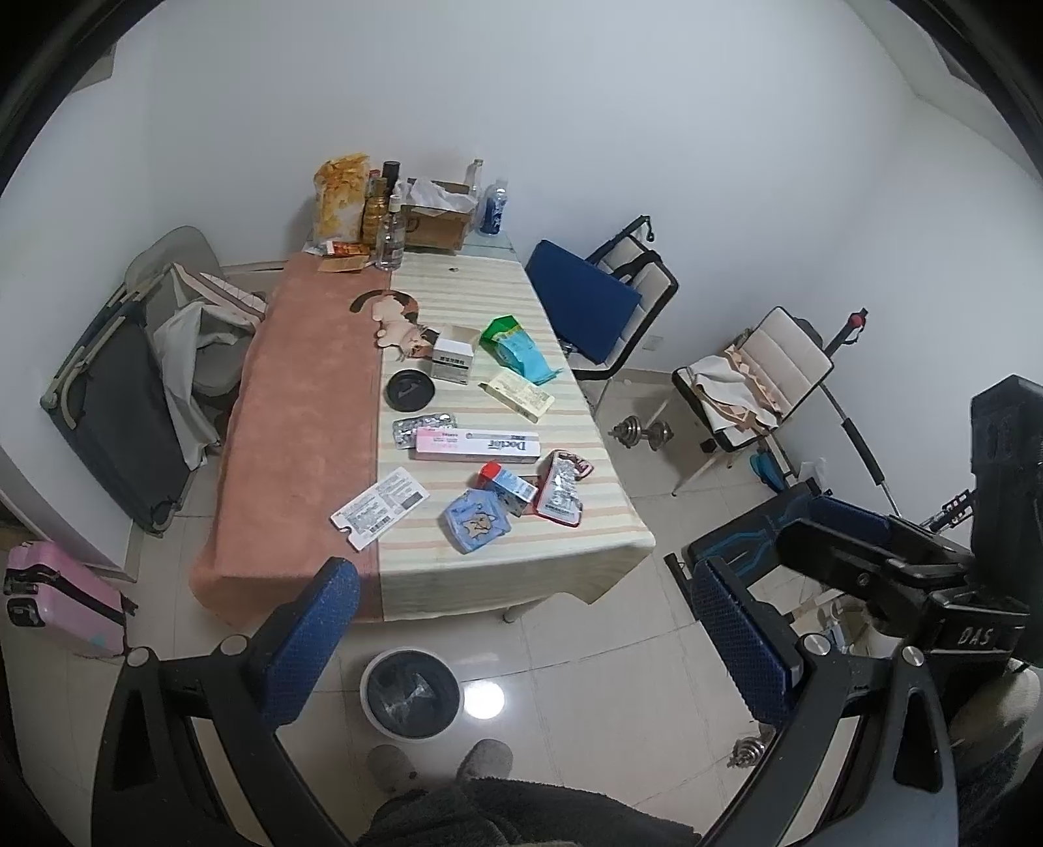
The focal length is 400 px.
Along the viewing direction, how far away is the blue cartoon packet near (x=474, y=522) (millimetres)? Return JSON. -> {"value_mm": 565}
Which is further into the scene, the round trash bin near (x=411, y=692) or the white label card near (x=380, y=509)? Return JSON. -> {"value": "round trash bin"}
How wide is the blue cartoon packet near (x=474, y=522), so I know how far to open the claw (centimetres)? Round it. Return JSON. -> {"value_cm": 9}
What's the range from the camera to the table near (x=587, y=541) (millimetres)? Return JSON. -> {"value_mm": 624}
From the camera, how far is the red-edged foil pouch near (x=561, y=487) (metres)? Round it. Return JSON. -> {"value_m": 0.64}
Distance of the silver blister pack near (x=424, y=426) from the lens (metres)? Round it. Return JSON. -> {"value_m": 0.67}
